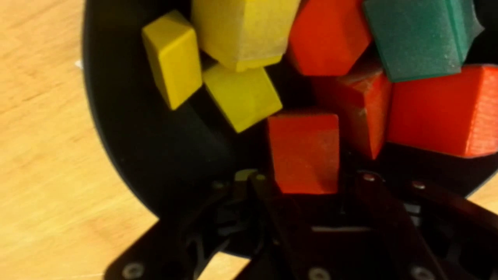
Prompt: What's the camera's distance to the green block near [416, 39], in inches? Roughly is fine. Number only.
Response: 4

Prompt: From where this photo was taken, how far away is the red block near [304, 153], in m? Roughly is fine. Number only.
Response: 0.14

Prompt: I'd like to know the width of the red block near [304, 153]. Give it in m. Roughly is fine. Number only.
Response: 0.03

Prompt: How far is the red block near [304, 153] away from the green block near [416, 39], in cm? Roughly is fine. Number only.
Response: 6

